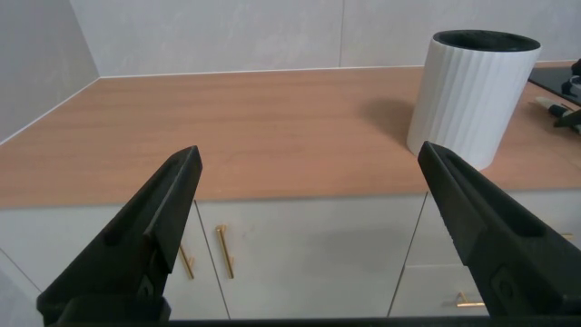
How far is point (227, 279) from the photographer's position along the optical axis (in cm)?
65.8

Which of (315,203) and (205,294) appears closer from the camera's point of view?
(315,203)

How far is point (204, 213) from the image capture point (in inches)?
19.96

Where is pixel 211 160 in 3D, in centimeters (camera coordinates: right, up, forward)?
(-14.8, 1.2, 54.1)

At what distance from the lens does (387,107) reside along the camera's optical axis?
71.3 cm

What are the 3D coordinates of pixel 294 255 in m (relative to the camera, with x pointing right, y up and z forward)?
(0.004, -0.182, 0.603)

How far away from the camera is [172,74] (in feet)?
3.170

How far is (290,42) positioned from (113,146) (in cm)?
59.9

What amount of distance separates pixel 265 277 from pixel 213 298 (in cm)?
16.4

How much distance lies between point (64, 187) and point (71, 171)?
0.050 meters

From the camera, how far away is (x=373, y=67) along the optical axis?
38.32 inches

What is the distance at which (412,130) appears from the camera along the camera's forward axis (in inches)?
21.39

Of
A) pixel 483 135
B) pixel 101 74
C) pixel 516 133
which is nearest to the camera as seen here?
pixel 483 135

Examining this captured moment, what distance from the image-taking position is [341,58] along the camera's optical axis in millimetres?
953

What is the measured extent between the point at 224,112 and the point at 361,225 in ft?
1.353

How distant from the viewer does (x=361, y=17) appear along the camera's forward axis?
881mm

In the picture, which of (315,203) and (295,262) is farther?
(295,262)
